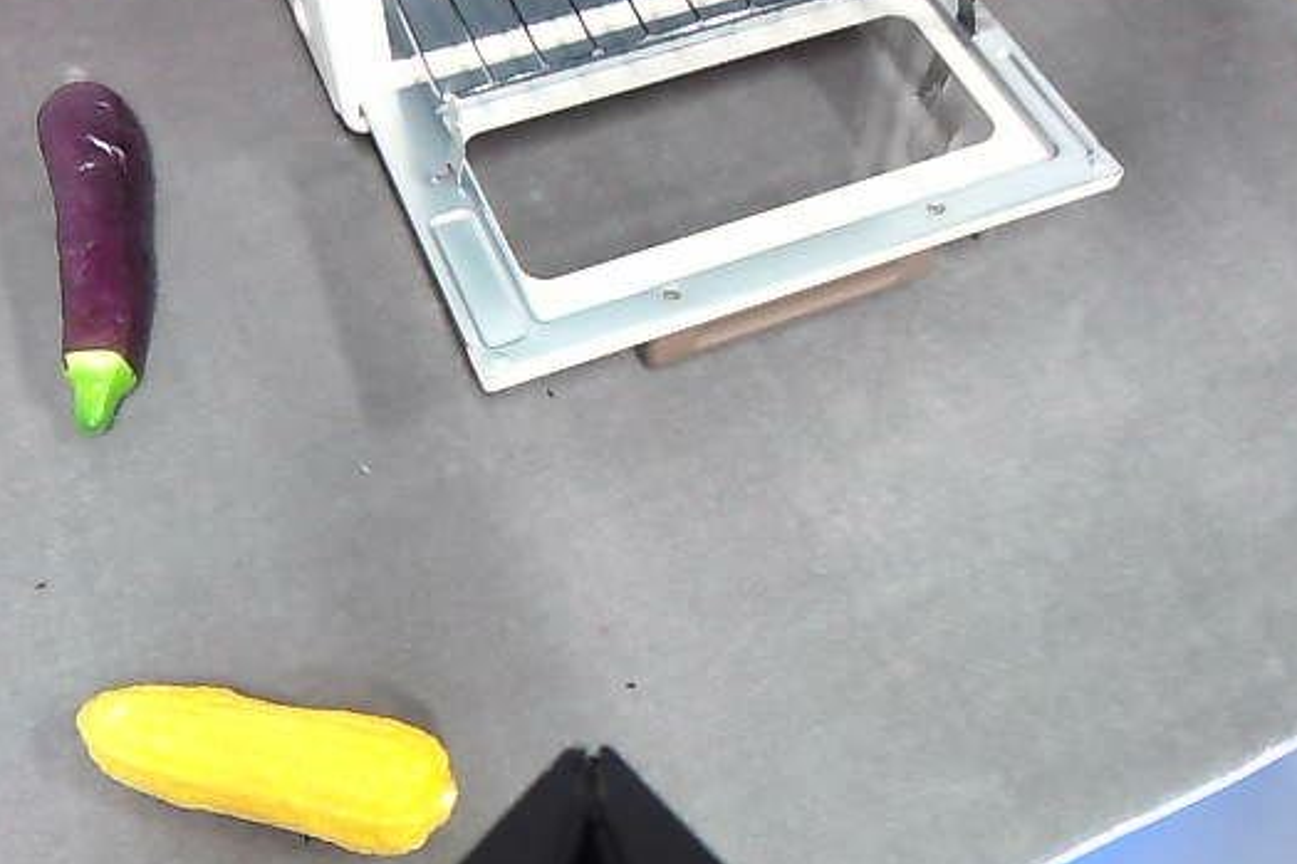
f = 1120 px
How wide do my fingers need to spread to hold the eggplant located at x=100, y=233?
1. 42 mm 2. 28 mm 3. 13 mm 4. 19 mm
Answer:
1.
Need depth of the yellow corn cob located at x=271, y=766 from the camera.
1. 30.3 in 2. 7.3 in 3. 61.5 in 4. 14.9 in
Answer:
4.
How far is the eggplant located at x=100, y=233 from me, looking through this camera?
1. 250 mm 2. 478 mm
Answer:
2.
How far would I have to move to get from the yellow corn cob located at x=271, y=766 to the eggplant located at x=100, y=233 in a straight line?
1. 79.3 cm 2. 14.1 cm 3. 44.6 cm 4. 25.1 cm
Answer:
4.
